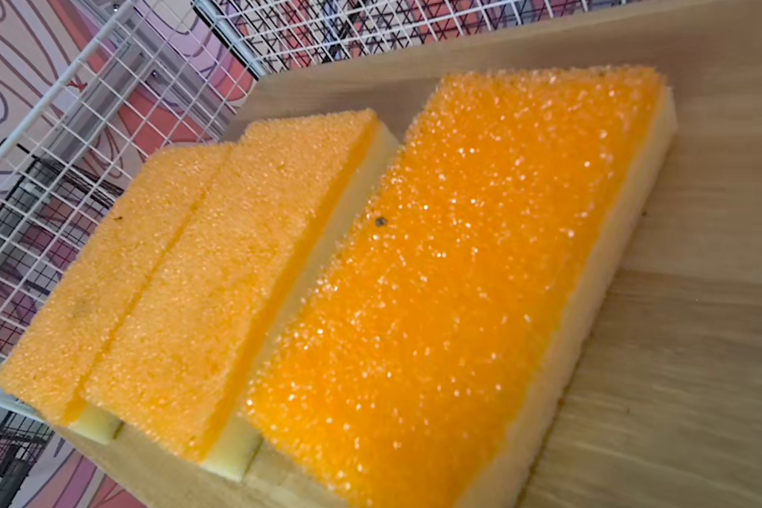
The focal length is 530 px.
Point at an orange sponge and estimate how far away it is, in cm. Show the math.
Location: (406, 390)
Edges: (356, 507), (548, 71)
Apparent size = √((548 − 356)² + (507 − 71)²) = 476 px
Physical size ≈ 11.1 cm
Distance from the camera = focal length × physical size / apparent size = 530 × 11.1 / 476 = 12.4 cm
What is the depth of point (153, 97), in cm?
71.6
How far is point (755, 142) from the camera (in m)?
0.13
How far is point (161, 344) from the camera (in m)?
0.17
